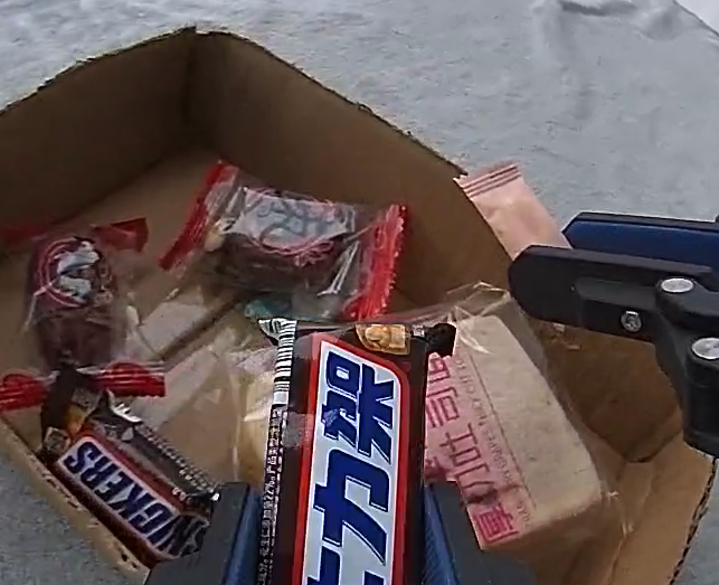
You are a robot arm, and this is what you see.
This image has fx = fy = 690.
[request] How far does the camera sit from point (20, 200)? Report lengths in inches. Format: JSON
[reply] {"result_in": 9.5}
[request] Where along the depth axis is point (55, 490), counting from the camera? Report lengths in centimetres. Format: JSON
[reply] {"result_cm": 14.6}
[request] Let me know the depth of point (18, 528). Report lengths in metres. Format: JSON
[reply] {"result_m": 0.192}
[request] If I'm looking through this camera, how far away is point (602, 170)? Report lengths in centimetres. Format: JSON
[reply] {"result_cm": 39.4}
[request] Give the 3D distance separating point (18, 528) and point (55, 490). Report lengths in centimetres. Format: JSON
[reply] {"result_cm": 6.6}
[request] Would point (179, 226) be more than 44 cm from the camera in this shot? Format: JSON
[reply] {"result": false}
